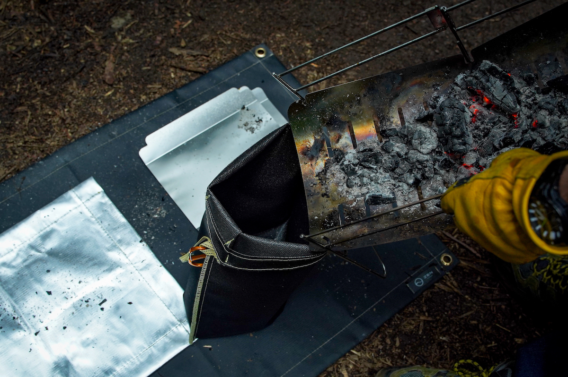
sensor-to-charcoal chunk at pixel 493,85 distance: 55.6 centimetres
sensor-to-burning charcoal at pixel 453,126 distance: 55.8 centimetres
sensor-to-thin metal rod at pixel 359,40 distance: 52.0 centimetres
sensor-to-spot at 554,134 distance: 53.9 centimetres
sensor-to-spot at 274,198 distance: 64.1 centimetres
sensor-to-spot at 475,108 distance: 57.4 centimetres
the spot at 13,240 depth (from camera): 66.9 centimetres
